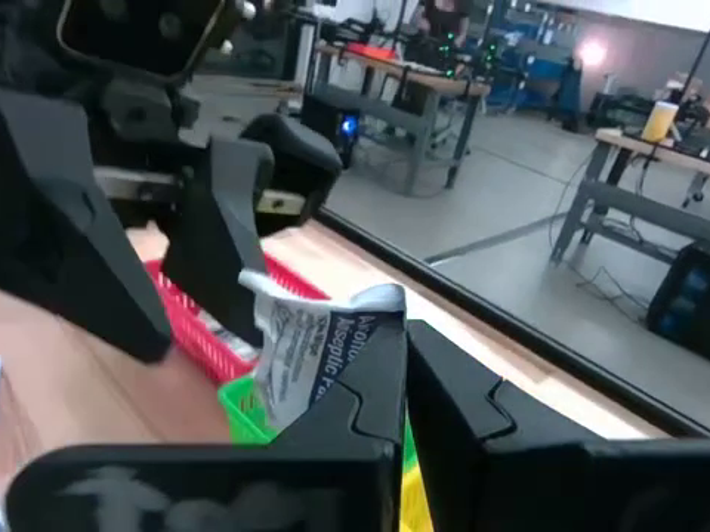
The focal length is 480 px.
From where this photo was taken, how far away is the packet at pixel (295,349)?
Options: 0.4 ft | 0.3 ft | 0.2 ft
0.4 ft
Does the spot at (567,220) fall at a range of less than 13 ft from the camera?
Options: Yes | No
Yes
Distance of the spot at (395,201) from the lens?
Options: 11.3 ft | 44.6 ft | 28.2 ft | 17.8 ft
11.3 ft
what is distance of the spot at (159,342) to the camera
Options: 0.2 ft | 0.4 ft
0.4 ft
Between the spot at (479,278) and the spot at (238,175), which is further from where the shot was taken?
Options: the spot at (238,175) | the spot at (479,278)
the spot at (479,278)
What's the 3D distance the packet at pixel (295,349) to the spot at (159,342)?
0.1 ft
